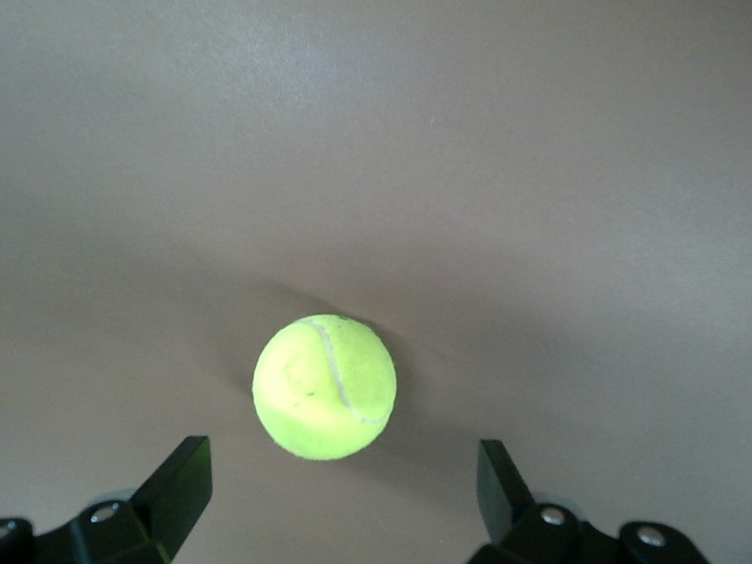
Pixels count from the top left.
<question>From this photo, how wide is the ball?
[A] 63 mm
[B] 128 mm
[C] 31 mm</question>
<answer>A</answer>
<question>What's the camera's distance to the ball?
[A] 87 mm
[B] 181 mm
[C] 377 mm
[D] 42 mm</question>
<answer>B</answer>
